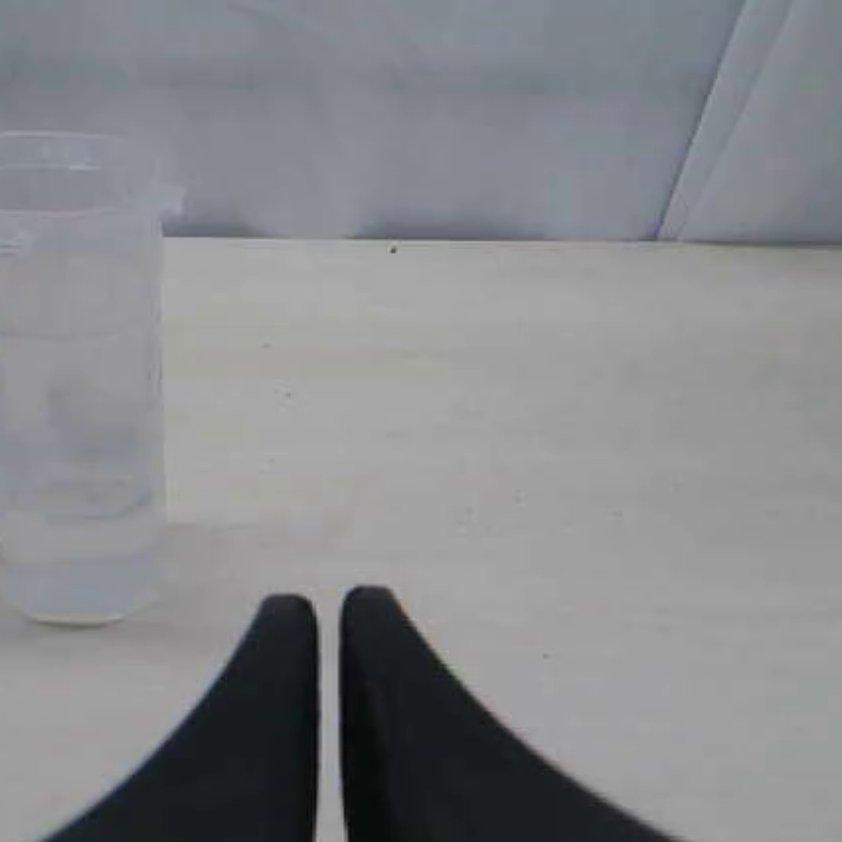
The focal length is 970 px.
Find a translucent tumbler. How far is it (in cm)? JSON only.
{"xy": [38, 226], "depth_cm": 28.6}
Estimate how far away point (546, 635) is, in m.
0.40
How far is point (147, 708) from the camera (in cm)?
35.7
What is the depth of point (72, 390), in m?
0.33
